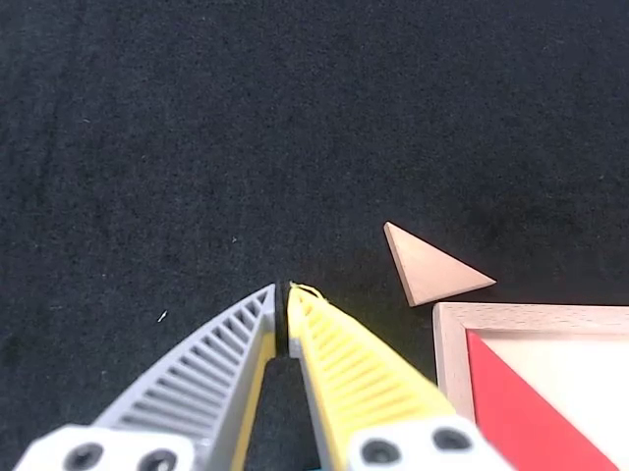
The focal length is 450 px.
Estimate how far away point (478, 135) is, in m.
0.204
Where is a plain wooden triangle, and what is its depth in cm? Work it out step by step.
Location: (428, 266)
Edges: (411, 306), (441, 251)
Size in pixels = √((441 − 411)² + (306 − 251)²) = 63 px
Actual size ≈ 2.5 cm
Distance = focal length × actual size ÷ size in pixels = 450 × 2.5 ÷ 63 = 17.9 cm
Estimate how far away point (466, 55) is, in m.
0.221
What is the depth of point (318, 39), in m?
0.218
